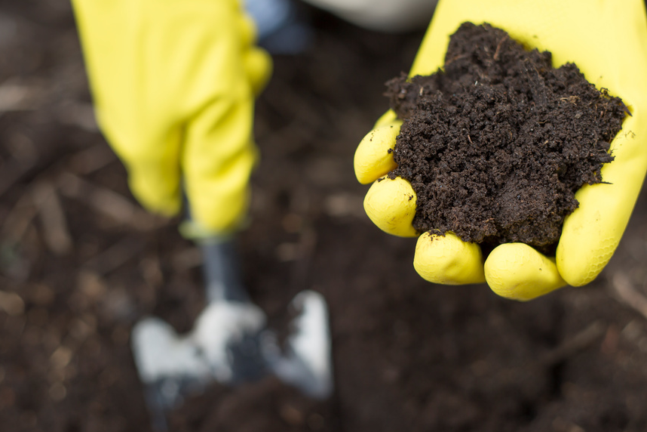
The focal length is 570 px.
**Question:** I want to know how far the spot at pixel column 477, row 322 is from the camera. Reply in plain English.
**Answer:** It's roughly 23.1 centimeters from the lens.

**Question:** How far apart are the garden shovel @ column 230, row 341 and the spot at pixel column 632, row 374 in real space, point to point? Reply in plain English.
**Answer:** That's roughly 16.1 centimeters.

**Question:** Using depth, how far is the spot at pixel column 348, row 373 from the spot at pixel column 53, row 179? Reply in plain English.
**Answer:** Close to 19.3 centimeters.

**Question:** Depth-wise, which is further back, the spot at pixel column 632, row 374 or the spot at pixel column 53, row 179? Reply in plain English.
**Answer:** The farther one is the spot at pixel column 53, row 179.

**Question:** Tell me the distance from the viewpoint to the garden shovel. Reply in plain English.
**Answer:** I'd estimate 24.6 centimeters.

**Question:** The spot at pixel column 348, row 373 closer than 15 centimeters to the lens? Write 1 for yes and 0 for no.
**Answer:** 0

